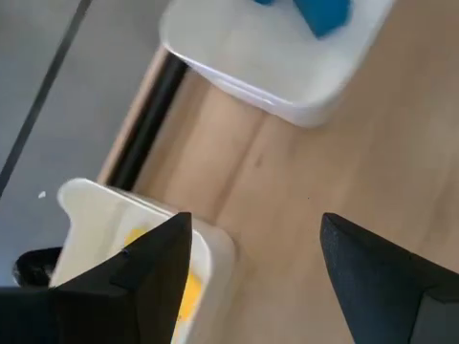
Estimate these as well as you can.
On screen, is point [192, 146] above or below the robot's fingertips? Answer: above
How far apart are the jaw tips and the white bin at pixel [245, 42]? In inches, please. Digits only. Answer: 9.1
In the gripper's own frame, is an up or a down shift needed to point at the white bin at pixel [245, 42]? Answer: up
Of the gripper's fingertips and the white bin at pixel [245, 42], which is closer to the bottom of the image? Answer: the gripper's fingertips
